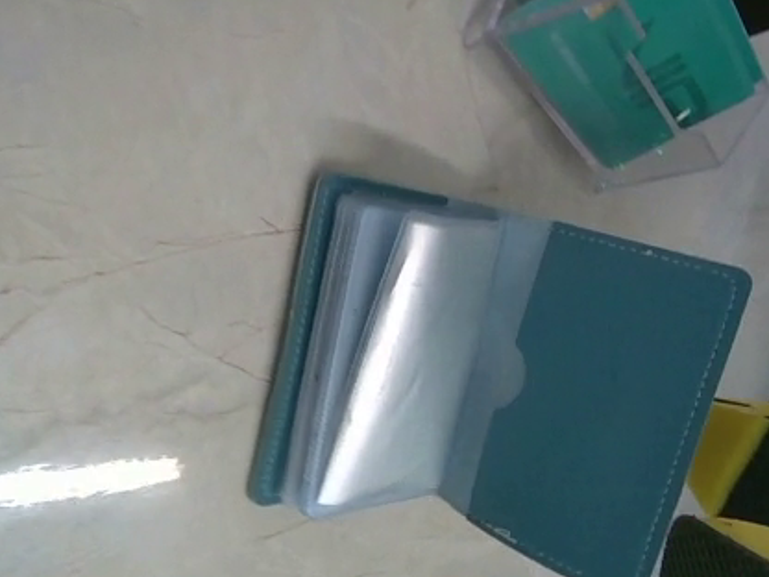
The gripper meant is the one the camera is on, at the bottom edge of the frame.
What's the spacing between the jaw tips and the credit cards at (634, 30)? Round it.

21 cm

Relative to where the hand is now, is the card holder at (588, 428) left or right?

Right

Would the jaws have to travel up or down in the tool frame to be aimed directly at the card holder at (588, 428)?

Down

